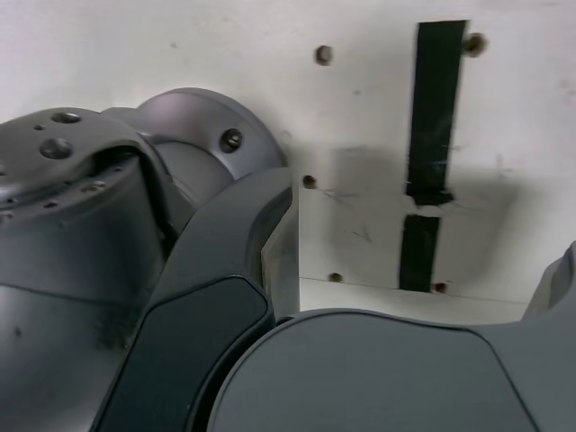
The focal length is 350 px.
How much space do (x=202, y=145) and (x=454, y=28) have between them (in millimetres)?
122

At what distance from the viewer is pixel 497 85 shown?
5.67 inches

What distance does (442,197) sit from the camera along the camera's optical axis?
17.6 centimetres

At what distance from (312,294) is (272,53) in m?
0.150

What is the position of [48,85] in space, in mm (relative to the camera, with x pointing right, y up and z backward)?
(-138, 77, -203)

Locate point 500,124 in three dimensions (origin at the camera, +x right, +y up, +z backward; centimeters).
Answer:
(9.4, 4.0, -15.1)

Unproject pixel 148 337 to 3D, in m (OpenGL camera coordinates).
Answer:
(-0.026, -0.023, -0.065)

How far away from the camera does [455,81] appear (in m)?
0.147

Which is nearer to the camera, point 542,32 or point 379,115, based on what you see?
point 542,32

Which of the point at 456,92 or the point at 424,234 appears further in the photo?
the point at 424,234

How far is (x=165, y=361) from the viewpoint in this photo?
0.201 ft

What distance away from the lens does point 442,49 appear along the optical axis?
0.142 m

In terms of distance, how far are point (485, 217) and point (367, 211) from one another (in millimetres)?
58

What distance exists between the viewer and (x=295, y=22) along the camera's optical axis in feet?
0.505

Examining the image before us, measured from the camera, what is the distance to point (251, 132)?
174 millimetres

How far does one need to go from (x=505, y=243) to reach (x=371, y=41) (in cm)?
12.1

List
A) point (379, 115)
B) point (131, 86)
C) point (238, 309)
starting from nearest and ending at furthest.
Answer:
1. point (238, 309)
2. point (379, 115)
3. point (131, 86)

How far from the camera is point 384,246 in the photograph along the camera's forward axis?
20.0cm

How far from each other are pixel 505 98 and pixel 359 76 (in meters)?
0.061

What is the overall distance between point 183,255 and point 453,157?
13.6 centimetres

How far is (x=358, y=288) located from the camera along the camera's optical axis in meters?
0.223

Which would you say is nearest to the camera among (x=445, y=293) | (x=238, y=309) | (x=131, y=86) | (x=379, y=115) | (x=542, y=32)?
(x=238, y=309)
